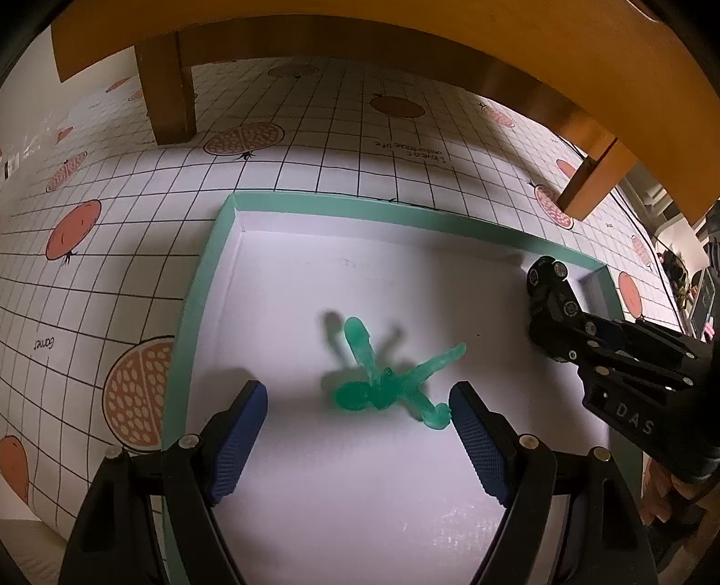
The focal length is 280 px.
**Question:** In three-dimensional space, how far apart are the drawer near (206, 270) and the black toy car near (548, 282)?
**Answer:** 19.7 cm

**Question:** What depth would a depth sensor at the camera report for the spot at pixel (166, 421)?
**Answer:** 8.1 cm

**Question:** Find which of the black toy car near (548, 282) and the gridded cloth near (312, 146) lies farther from the camera.
**Answer:** the gridded cloth

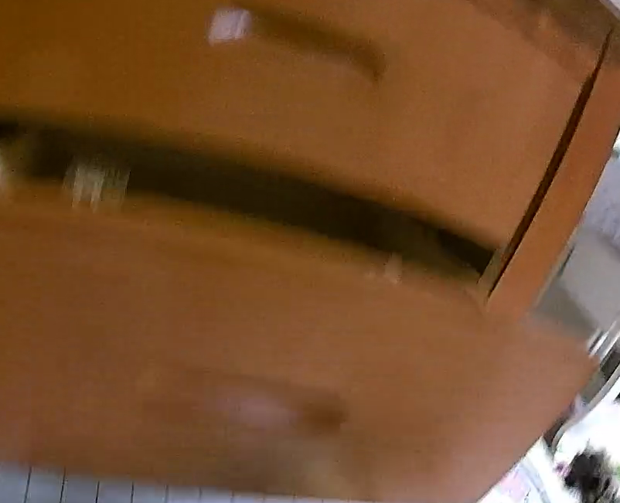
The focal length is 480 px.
**Question:** In three-dimensional space, how far apart are the spot at pixel (476, 107) and the spot at pixel (144, 93)?
**Answer:** 20.7 cm

**Question:** What depth would a depth sensor at the camera report for the spot at pixel (476, 107)?
**Answer:** 29.7 cm

**Question:** Find which of the spot at pixel (525, 62) and the spot at pixel (396, 393) lies farther from the camera.
**Answer:** the spot at pixel (525, 62)

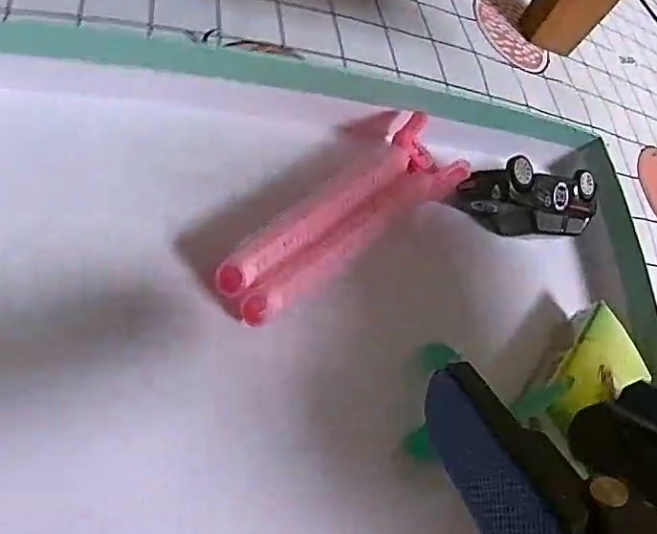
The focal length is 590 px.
**Question:** In three-dimensional space, how far apart are the yellow-green packet near (602, 357) and the upturned black toy car near (530, 199)?
**Answer:** 7.0 cm

**Question:** What depth would a depth sensor at the camera report for the pink clip near (329, 223)?
**Answer:** 18.7 cm

**Question:** Find which of the spot at pixel (177, 104) and the spot at pixel (645, 146) lies farther from the camera.
**Answer:** the spot at pixel (645, 146)

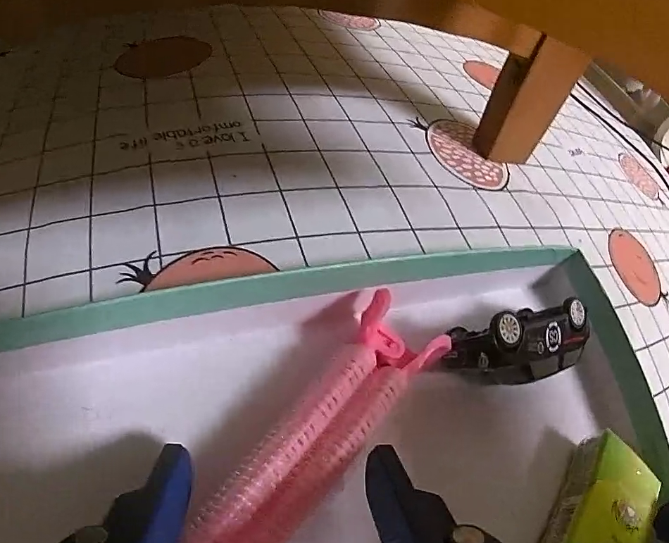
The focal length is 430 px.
**Question:** In three-dimensional space, how far apart are the green packet near (608, 509) and the black toy car near (524, 347)?
**Answer:** 7.4 cm

**Question:** What depth would a depth sensor at the camera report for the black toy car near (524, 347)?
**Answer:** 14.5 cm

**Question:** Find which of the spot at pixel (496, 494) and the pink hair clip near (313, 439) lies farther from the camera.
**Answer:** the spot at pixel (496, 494)

